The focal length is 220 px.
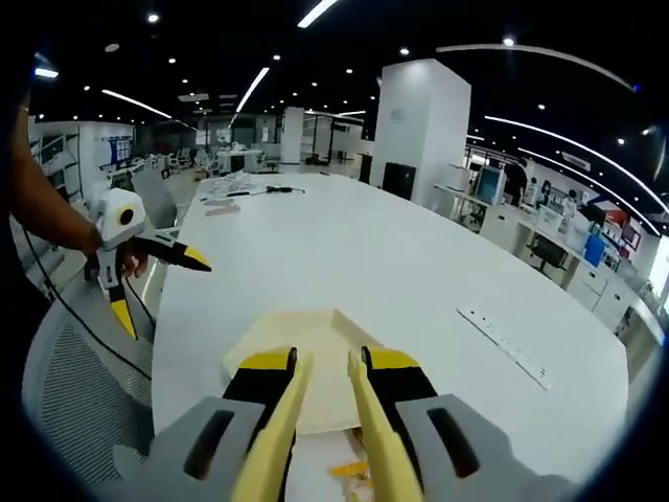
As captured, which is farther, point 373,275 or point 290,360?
point 373,275

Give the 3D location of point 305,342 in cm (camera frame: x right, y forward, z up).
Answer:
(-3.8, 31.7, -13.7)

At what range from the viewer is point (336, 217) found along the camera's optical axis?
2.792 ft

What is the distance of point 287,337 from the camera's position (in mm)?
323

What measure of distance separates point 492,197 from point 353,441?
2.406 metres

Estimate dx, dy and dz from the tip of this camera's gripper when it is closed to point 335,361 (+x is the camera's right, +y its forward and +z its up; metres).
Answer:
(-0.005, 0.163, -0.101)

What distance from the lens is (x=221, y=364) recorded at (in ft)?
0.855

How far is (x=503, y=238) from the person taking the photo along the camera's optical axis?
174.1 centimetres

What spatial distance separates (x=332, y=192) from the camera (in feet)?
3.946

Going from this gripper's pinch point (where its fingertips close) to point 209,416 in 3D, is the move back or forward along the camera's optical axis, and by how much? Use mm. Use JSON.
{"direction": "back", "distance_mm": 81}

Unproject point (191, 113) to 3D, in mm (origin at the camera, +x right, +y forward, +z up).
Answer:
(-4174, 4681, 4184)

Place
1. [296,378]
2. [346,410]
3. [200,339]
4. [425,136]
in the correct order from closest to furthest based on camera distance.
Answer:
1. [296,378]
2. [346,410]
3. [200,339]
4. [425,136]

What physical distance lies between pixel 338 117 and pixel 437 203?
418.1 cm

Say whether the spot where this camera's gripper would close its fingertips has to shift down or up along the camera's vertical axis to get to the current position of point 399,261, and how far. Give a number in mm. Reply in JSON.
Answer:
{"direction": "up", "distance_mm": 30}

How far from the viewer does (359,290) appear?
17.97 inches

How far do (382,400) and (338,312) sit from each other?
0.285 meters

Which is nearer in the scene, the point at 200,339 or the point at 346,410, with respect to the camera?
the point at 346,410

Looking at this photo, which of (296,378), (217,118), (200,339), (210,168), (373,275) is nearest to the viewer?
(296,378)

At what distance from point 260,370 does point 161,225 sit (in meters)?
1.436

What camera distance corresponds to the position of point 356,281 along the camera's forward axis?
48.2 cm

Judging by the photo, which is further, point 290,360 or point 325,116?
point 325,116

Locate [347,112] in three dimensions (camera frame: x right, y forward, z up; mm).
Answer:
(474, 5350, 3967)

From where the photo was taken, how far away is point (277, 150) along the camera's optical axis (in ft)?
19.804

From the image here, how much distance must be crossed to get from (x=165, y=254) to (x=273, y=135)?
681.6cm

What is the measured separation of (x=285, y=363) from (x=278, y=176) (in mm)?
1660

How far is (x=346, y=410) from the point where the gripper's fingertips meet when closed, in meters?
0.167

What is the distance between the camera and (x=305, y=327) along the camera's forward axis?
0.339 metres
